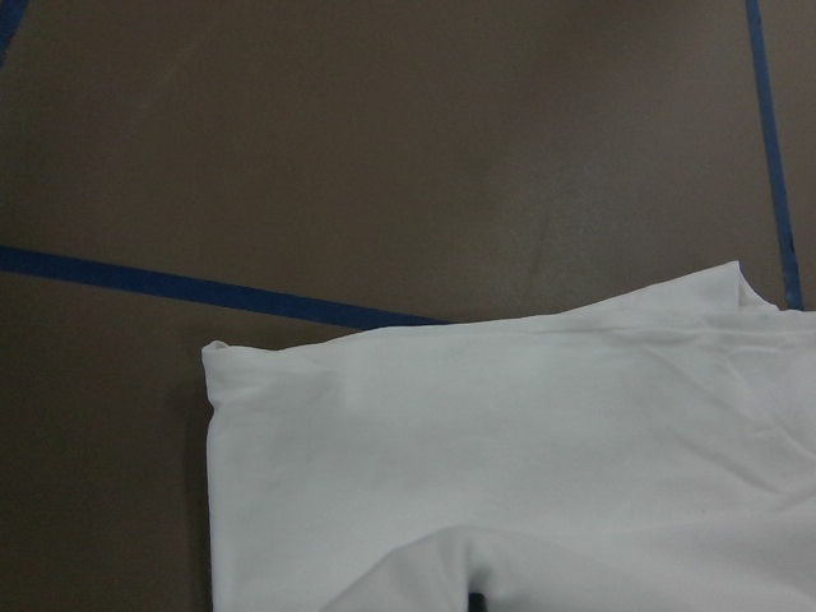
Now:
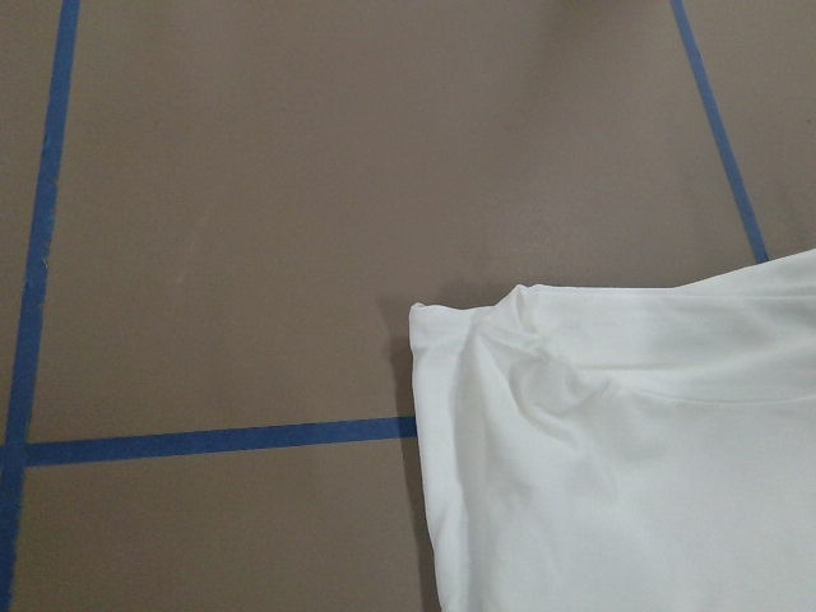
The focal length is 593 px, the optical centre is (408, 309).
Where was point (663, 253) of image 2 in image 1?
[681, 206]
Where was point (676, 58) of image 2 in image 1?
[737, 17]
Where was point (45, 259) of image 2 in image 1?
[3, 49]
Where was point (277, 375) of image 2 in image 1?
[227, 227]
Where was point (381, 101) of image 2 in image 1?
out of view
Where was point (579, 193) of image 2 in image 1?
[603, 123]
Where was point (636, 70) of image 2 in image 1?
[692, 19]
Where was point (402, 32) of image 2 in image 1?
out of view
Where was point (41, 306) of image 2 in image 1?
out of view
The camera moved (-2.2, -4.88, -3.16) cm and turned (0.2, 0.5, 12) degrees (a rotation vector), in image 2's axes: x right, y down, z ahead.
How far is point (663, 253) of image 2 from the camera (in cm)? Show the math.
Same point in image 1: (681, 206)
Lens distortion: small
With the camera's turn undone = (681, 206) rotated by (-0.2, -0.5, -12) degrees = (648, 155)
Parallax in y = 155 - 253 = -98 px
Pixels from centre = 155 - 309 = -154 px
Depth = (focal length × move down - pixels from centre × move ahead) / parallax = (593 × (-4.88) - (-154) × (-3.16)) / (-98) = (-2893.84 - 486.64) / (-98) = -3380.48 / (-98) = 34.5 cm
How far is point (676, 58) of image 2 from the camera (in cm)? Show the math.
Same point in image 1: (737, 17)
Lens distortion: small
With the camera's turn undone = (737, 17) rotated by (-0.2, -0.5, -12) degrees = (663, -40)
Parallax in y = -40 - 58 = -98 px
Pixels from centre = -40 - 309 = -349 px
Depth = (focal length × move down - pixels from centre × move ahead) / parallax = (593 × (-4.88) - (-349) × (-3.16)) / (-98) = (-2893.84 - 1102.84) / (-98) = -3996.68 / (-98) = 40.8 cm
